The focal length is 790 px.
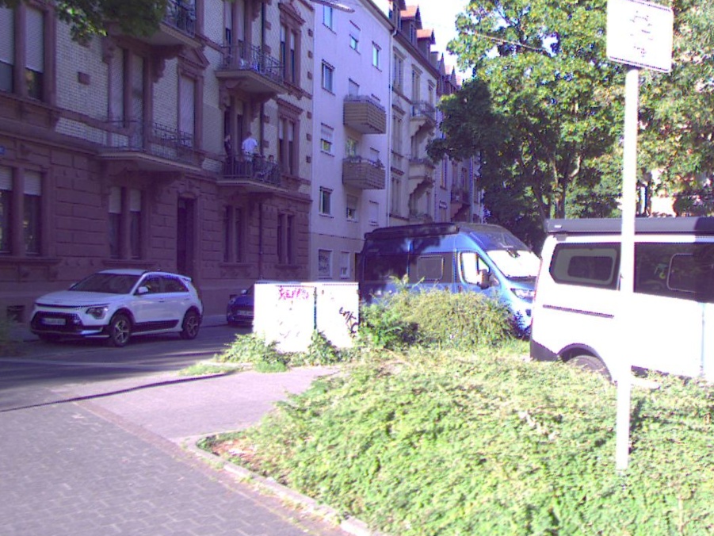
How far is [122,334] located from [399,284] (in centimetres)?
567

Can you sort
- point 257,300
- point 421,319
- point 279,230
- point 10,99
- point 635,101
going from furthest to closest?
point 279,230, point 10,99, point 421,319, point 257,300, point 635,101

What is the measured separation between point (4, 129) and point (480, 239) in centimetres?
1112

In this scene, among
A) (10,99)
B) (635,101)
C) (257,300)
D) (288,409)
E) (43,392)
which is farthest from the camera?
(10,99)

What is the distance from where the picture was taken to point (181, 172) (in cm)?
2427

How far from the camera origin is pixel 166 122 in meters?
25.3

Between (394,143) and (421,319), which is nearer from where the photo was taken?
(421,319)

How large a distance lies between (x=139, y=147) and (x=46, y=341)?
6802 mm

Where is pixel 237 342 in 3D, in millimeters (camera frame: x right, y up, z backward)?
(-1708, -1042, -11570)

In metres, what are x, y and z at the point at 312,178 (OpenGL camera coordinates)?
(-1.95, 3.84, -35.83)

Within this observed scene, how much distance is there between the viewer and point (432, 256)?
17443 millimetres

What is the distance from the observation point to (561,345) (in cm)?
843

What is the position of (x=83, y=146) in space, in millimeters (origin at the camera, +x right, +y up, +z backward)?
(-7079, 3038, -21282)

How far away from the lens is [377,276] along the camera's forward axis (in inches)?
738

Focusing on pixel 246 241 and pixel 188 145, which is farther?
pixel 246 241

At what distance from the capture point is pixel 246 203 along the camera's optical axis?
99.7 ft

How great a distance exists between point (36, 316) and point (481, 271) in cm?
882

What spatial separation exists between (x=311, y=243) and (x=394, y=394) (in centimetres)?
3093

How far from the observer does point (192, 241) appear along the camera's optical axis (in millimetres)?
27186

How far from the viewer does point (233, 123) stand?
2945 cm

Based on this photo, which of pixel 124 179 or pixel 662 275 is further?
pixel 124 179

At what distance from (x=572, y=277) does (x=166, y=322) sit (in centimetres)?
1160

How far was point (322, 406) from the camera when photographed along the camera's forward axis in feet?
20.3
